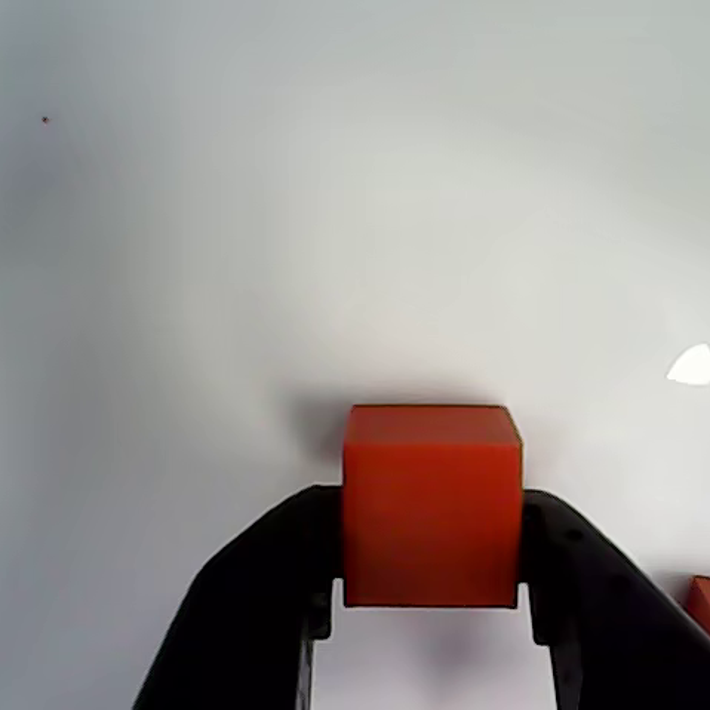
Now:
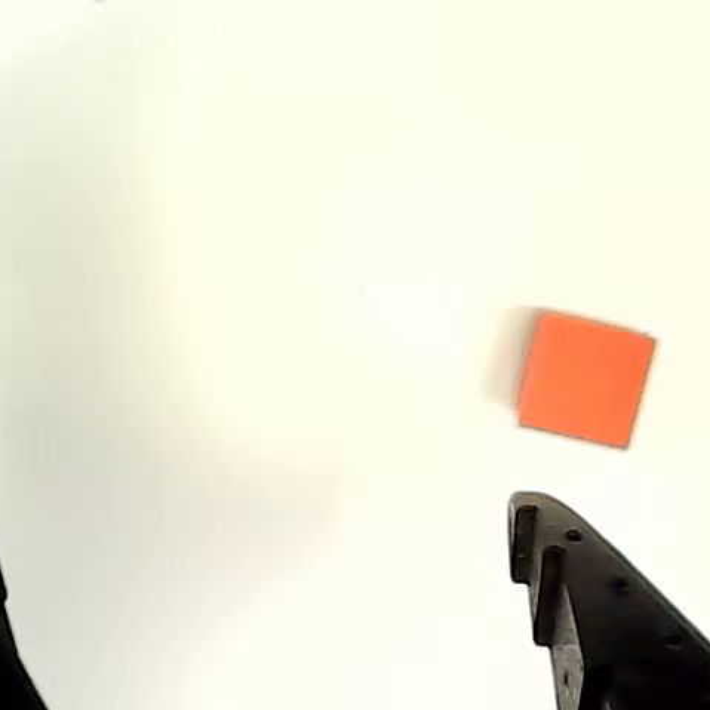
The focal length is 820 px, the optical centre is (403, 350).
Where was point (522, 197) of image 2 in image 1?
[706, 380]
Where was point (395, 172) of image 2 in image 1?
[518, 339]
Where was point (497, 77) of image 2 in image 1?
[676, 182]
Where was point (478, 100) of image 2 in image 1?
[647, 219]
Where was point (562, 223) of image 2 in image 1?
out of view
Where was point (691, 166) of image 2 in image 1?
out of view
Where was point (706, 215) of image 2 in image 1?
out of view
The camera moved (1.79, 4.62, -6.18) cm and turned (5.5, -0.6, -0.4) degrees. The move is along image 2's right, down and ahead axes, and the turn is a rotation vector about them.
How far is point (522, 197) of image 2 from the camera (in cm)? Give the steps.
Match in image 1: (706, 380)
Lens distortion: too large to triangulate
Estimated depth ~ 16.6 cm
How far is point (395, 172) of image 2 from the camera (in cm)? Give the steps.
Match in image 1: (518, 339)
Lens distortion: small
With the camera's turn undone = (518, 339) rotated by (-5.5, 0.6, 0.4) degrees = (527, 419)
Parallax in y = 419 - 172 = 247 px
Pixels from centre = 419 - 350 = 69 px
Depth = (focal length * move down - pixels from centre * move ahead) / parallax = (820 * 4.62 - 69 * (-6.18)) / 247 = (3788.4 - (-426.42)) / 247 = 4214.82 / 247 = 17.1 cm
